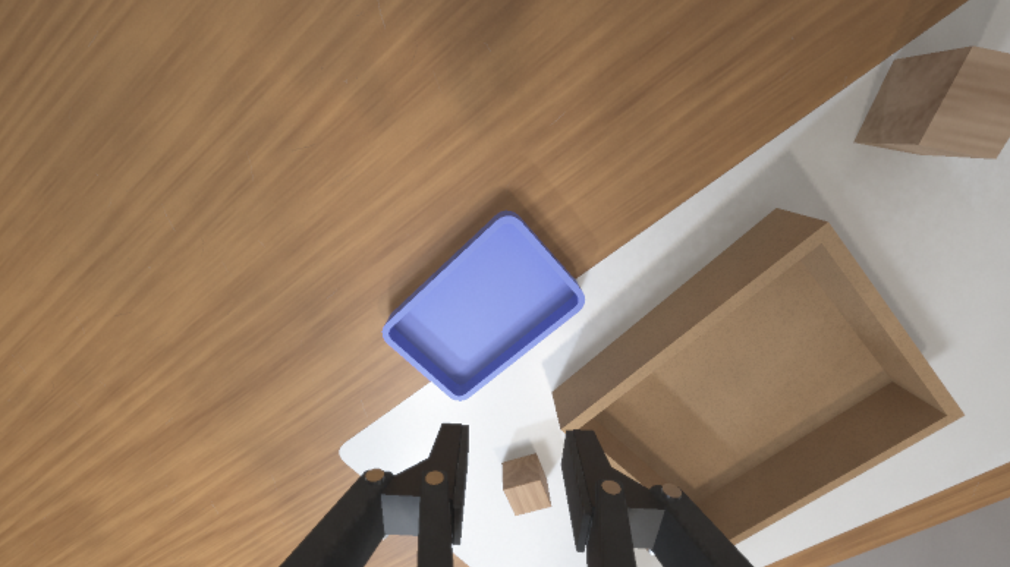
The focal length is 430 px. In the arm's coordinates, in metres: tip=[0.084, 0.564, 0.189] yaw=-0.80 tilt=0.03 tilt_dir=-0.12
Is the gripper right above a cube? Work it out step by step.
Cube: at (953, 103)
Spot straight below the gripper: (503, 301)
Offset right in the image ~ 0.175 m
Offset up in the image ~ 0.106 m
Image right, in the arm's axes = (cos(yaw), sin(yaw)) = (cos(-0.80), sin(-0.80)) = (0.697, -0.717)
Image up, in the arm's axes = (-sin(yaw), cos(yaw)) = (0.717, 0.697)
Move = offset right * image right + offset up * image up = 0.175 * (0.697, -0.717) + 0.106 * (0.717, 0.697) = (0.198, -0.052) m
Goal = tip + move = (0.084, 0.564) + (0.198, -0.052) = (0.282, 0.512) m
Length of the move = sqrt(0.198**2 + (-0.052)**2) = 0.205 m
Lined up (within 0.02 m)? 0.205 >= 0.02, so no
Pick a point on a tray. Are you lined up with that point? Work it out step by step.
Tray: at (484, 308)
Spot straight below the gripper: (503, 301)
Offset right in the image ~ -0.010 m
Offset up in the image ~ -0.004 m
Image right, in the arm's axes = (cos(yaw), sin(yaw)) = (cos(-0.80), sin(-0.80)) = (0.697, -0.717)
Image up, in the arm's axes = (-sin(yaw), cos(yaw)) = (0.717, 0.697)
Move = offset right * image right + offset up * image up = -0.010 * (0.697, -0.717) + (-0.004) * (0.717, 0.697) = (-0.010, 0.004) m
Goal = tip + move = (0.084, 0.564) + (-0.010, 0.004) = (0.074, 0.568) m
Length of the move = sqrt((-0.010)**2 + 0.004**2) = 0.011 m
Lined up (within 0.02 m)? 0.011 < 0.02, so yes
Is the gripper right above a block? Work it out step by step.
Block: at (525, 485)
Spot straight below the gripper: (503, 301)
Offset right in the image ~ 0.021 m
Offset up in the image ~ -0.118 m
Image right, in the arm's axes = (cos(yaw), sin(yaw)) = (cos(-0.80), sin(-0.80)) = (0.697, -0.717)
Image up, in the arm's axes = (-sin(yaw), cos(yaw)) = (0.717, 0.697)
Move = offset right * image right + offset up * image up = 0.021 * (0.697, -0.717) + (-0.118) * (0.717, 0.697) = (-0.070, -0.097) m
Goal = tip + move = (0.084, 0.564) + (-0.070, -0.097) = (0.014, 0.467) m
Length of the move = sqrt((-0.070)**2 + (-0.097)**2) = 0.120 m
Lined up (within 0.02 m)? 0.120 >= 0.02, so no
